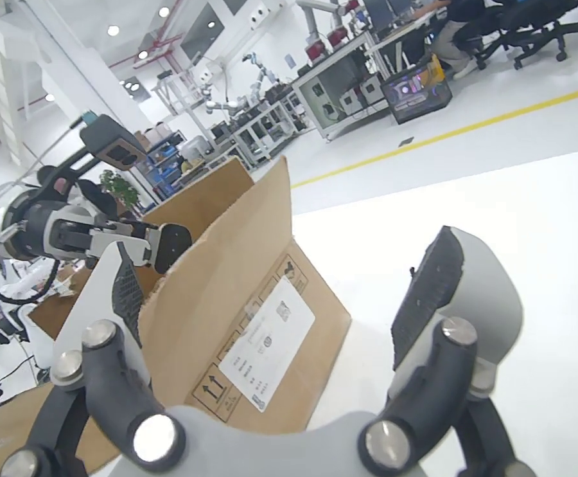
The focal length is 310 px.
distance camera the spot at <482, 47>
310.0 centimeters
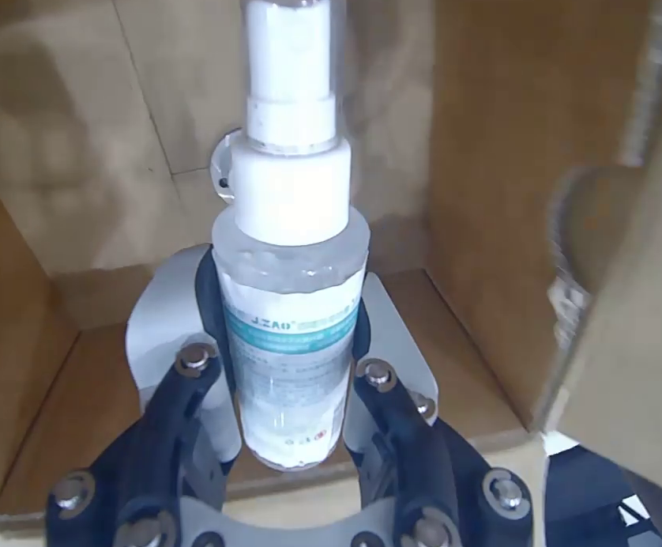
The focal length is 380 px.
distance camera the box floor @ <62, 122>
21.3 centimeters
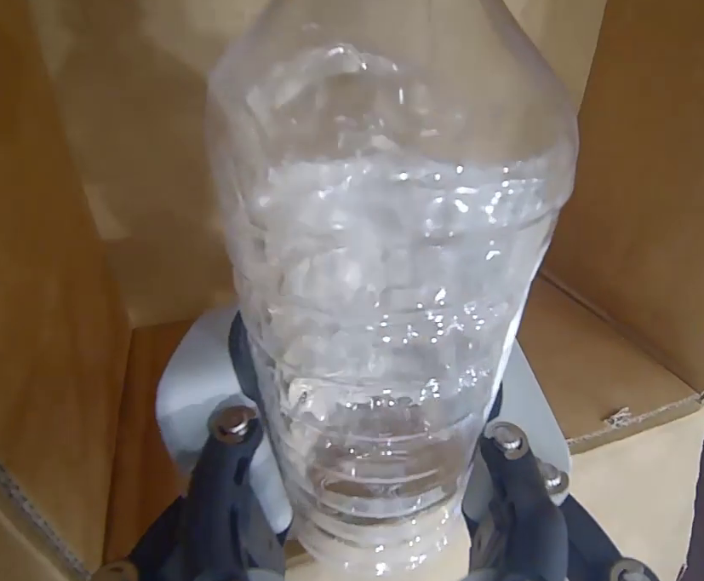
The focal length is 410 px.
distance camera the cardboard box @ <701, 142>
19.8 centimeters
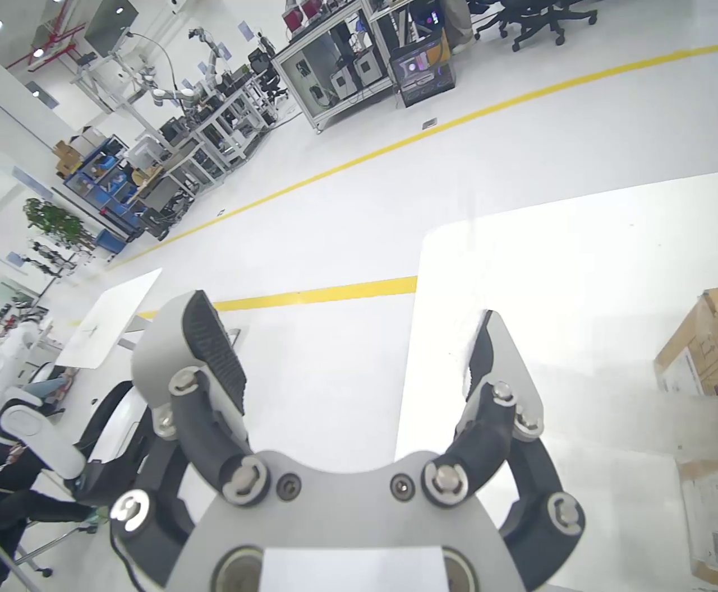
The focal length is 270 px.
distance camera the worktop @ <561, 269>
41.6 centimeters
